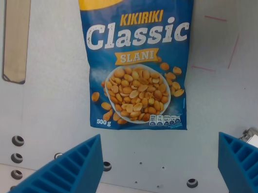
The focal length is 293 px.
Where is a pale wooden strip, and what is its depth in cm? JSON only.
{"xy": [14, 39], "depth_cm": 31.1}
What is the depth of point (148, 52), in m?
0.30
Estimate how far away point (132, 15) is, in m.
0.29
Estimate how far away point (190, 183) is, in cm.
39.1
